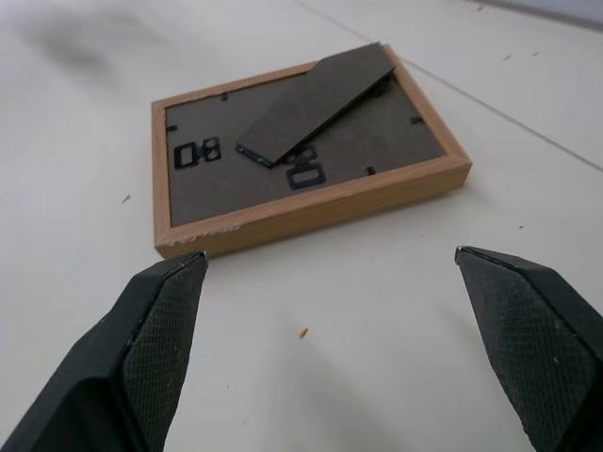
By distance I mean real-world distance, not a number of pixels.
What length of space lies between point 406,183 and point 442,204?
29 millimetres

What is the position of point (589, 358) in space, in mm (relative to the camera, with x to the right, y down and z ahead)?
(46, 21, 57)

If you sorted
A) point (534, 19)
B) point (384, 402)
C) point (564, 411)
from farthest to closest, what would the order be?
1. point (534, 19)
2. point (384, 402)
3. point (564, 411)

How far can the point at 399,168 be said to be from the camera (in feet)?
0.62

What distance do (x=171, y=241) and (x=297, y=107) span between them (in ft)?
0.34

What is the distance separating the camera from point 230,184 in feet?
0.65

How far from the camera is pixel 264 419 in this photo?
14.3 cm

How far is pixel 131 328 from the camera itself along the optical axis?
2.47 inches

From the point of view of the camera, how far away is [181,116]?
0.23m

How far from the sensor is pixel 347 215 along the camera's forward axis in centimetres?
19.4

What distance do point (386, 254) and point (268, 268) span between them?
5.9 centimetres

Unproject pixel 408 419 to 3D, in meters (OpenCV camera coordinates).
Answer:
(0.041, 0.072, 0.136)

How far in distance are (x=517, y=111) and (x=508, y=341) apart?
0.21 m

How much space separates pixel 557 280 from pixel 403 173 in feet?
0.39

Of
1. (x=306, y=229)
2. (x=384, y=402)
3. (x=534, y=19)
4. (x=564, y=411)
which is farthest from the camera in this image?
(x=534, y=19)

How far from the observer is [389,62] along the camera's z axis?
0.23 m

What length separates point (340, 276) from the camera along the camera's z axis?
0.593 ft

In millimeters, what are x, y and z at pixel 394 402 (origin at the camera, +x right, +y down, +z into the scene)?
(37, 68, 141)

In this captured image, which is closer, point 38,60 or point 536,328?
point 536,328

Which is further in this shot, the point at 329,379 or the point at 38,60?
the point at 38,60

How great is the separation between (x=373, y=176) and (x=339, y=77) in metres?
0.08

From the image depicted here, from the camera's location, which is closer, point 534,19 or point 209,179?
point 209,179

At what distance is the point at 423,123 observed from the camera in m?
0.20
